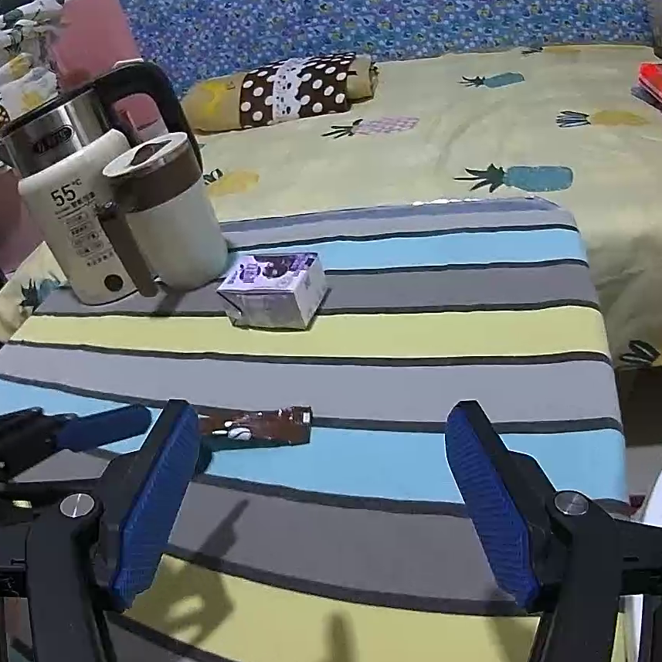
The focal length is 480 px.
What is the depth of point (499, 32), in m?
1.139
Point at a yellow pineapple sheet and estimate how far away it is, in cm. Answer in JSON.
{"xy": [639, 212], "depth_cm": 46.1}
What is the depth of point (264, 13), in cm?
125.9
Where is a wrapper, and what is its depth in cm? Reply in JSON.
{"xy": [256, 425], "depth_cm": 27.9}
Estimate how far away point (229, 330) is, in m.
0.374
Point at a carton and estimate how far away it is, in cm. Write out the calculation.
Position in the image: (276, 290)
Endpoints: (216, 291), (326, 291)
Size in pixels = 326 - 216 = 110 px
Physical size ≈ 8.4 cm
Distance = focal length * physical size / size in pixels = 480 * 8.4 / 110 = 36.7 cm
